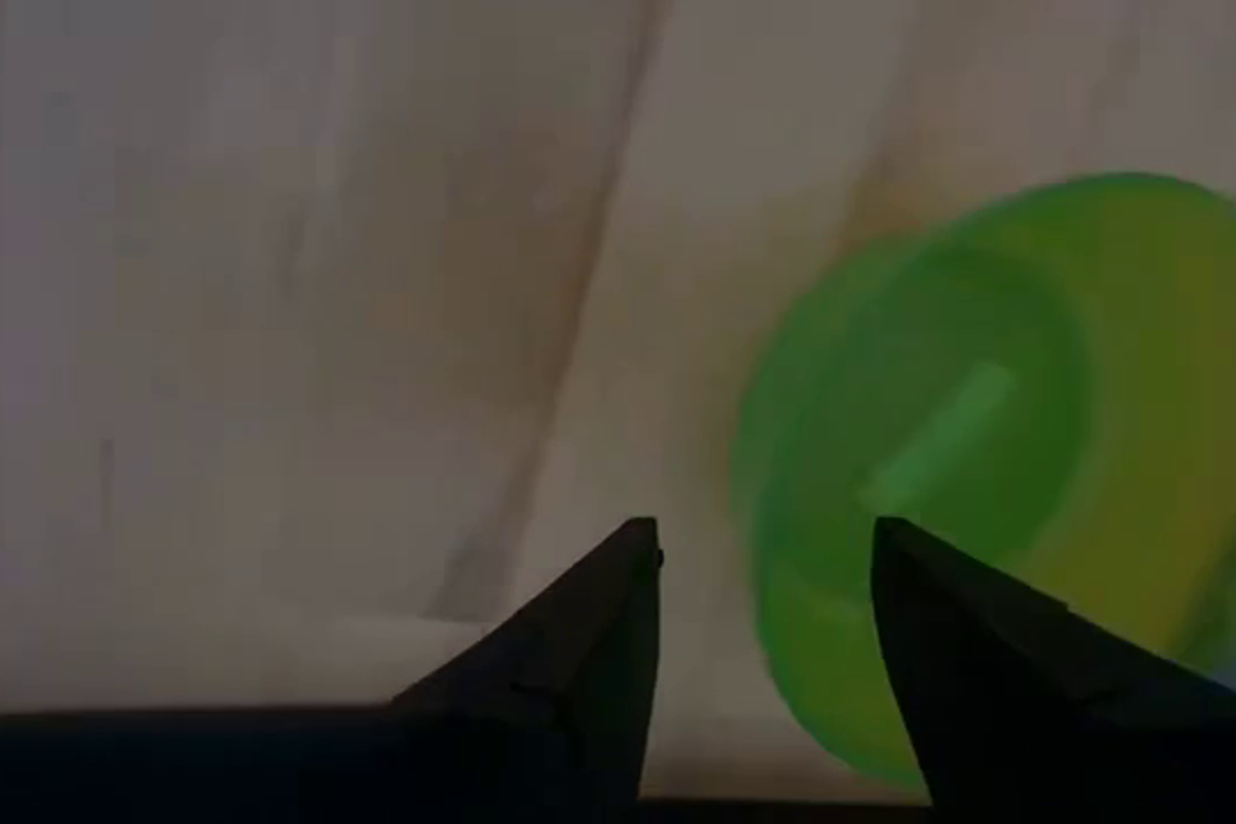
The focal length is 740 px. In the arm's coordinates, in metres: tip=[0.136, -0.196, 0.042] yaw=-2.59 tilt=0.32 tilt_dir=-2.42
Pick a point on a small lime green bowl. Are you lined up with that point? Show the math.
Small lime green bowl: at (1044, 461)
Where the gripper would land: (674, 437)
Offset right in the image ≈ 0.092 m
Offset up in the image ≈ -0.013 m
Image right, in the arm's axes = (cos(yaw), sin(yaw)) = (cos(-2.59), sin(-2.59)) = (-0.852, -0.524)
Image up, in the arm's axes = (-sin(yaw), cos(yaw)) = (0.524, -0.852)
Move = offset right × image right + offset up × image up = 0.092 × (-0.852, -0.524) + (-0.013) × (0.524, -0.852) = (-0.085, -0.037) m
Target = tip + move = (0.136, -0.196) + (-0.085, -0.037) = (0.051, -0.233) m
Distance to move = √((-0.085)² + (-0.037)²) = 0.093 m
Lined up (within 0.02 m)? 0.093 ≥ 0.02, so no
